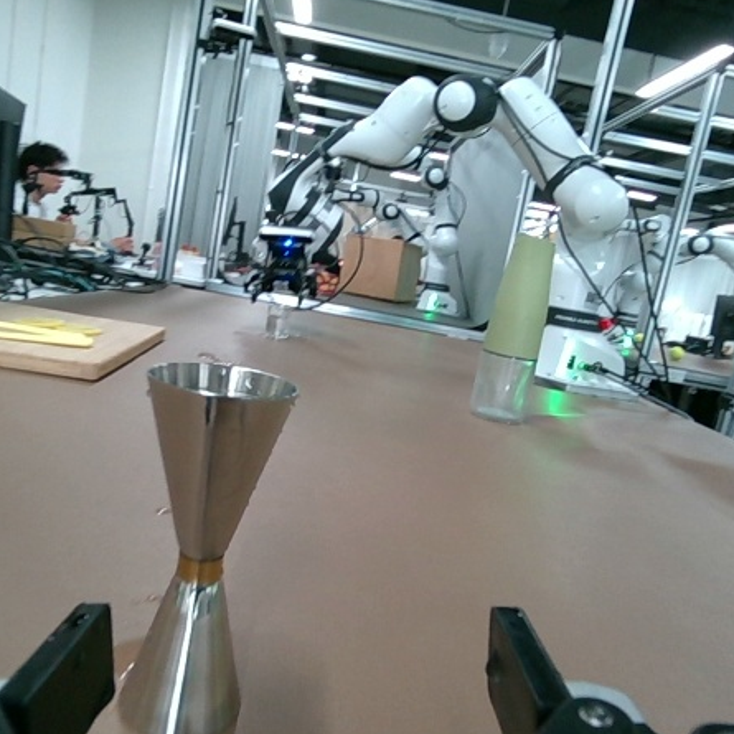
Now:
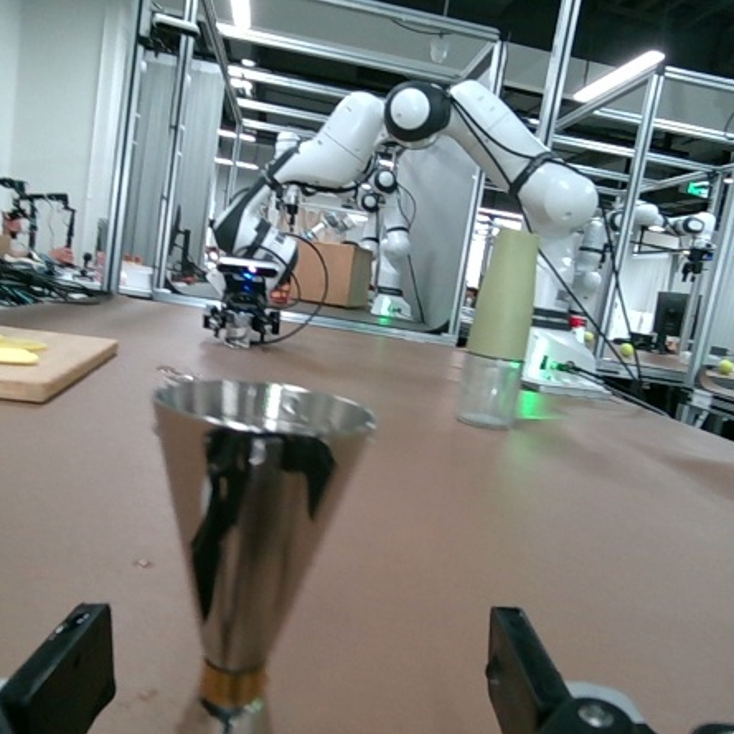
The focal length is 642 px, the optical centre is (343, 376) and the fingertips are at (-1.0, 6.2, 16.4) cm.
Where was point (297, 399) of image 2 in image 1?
[253, 378]
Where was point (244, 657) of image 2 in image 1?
[206, 549]
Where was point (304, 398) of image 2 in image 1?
[263, 374]
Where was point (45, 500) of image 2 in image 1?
[90, 459]
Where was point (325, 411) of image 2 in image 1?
[268, 386]
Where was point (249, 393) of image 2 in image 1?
[219, 372]
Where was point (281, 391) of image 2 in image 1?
[242, 371]
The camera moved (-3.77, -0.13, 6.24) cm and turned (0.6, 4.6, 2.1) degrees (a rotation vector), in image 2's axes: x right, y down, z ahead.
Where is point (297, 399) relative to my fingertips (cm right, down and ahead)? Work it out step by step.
Match in image 1: (253, 378)
Lens distortion: small
Corrected for the turn = (253, 378) rotated by (-0.6, -4.6, -2.1) degrees = (200, 389)
Shift in x = 200 - 297 = -97 px
Pixels from centre = 200 - 343 = -143 px
Depth = (focal length * move right - pixels from centre * move ahead) / shift = (642 * (-3.77) - (-143) * 6.24) / (-97) = (-2420.34 - (-892.32)) / (-97) = -1528.02 / (-97) = 15.8 cm
Right of the camera = (x - centre x) * depth / focal length = (297 - 343) * 15.8 / 642 = -1.1 cm
Down from the camera = (y - centre y) * depth / focal length = (399 - 376) * 15.8 / 642 = 0.6 cm
Offset = (right, down, depth) - fingertips = (-1.1, 0.6, 15.8) - (-1.0, 6.2, 16.4) = (-0.1, -5.6, -0.6) cm
Would the fingertips close on that exact spot? no
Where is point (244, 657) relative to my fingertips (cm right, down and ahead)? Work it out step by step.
Match in image 1: (206, 549)
Lens distortion: small
Corrected for the turn = (206, 549) rotated by (-0.6, -4.6, -2.1) degrees = (157, 566)
Shift in y = 566 - 657 = -91 px
Pixels from centre = 566 - 376 = 190 px
Depth = (focal length * move down - pixels from centre * move ahead) / shift = (642 * (-0.13) - 190 * 6.24) / (-91) = (-83.46 - 1185.6) / (-91) = -1269.06 / (-91) = 13.9 cm
Right of the camera = (x - centre x) * depth / focal length = (244 - 343) * 13.9 / 642 = -2.1 cm
Down from the camera = (y - centre y) * depth / focal length = (657 - 376) * 13.9 / 642 = 6.1 cm
Offset = (right, down, depth) - fingertips = (-2.1, 6.1, 13.9) - (-1.0, 6.2, 16.4) = (-1.1, -0.1, -2.5) cm
Would the fingertips close on that exact spot? yes
